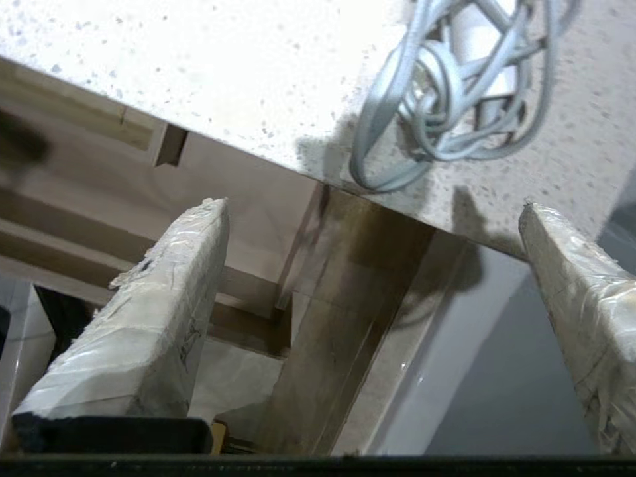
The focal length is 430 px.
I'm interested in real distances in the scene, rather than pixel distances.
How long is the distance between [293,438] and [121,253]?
439 mm

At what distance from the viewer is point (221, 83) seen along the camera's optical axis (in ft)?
0.69

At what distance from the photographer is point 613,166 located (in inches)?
8.92

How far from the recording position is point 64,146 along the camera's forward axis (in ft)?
2.35

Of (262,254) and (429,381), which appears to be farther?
(262,254)

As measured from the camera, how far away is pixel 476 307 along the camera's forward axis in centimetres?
47.6

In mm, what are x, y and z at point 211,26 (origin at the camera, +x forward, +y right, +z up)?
(205, -50, 100)

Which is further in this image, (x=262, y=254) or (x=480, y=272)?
(x=262, y=254)

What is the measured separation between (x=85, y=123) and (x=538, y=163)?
71.4cm

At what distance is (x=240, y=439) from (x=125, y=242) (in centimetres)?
71.2

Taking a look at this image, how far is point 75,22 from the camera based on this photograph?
0.20 metres

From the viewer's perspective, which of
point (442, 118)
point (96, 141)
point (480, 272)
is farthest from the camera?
point (96, 141)

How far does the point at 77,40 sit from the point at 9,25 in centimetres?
2.7

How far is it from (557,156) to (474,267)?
10.12 inches

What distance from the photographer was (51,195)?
0.74 m

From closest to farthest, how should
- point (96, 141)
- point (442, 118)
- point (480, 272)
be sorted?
point (442, 118) < point (480, 272) < point (96, 141)

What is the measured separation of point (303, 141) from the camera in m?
0.22

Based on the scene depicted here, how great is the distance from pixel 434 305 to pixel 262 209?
1.272ft

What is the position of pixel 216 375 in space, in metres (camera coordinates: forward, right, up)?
(1.141, -0.266, -0.361)

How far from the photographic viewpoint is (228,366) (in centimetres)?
113.8

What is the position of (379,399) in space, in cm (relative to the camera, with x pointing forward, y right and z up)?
(51.7, 7.6, -19.7)

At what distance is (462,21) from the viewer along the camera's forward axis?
178 millimetres

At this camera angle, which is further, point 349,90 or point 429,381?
point 429,381
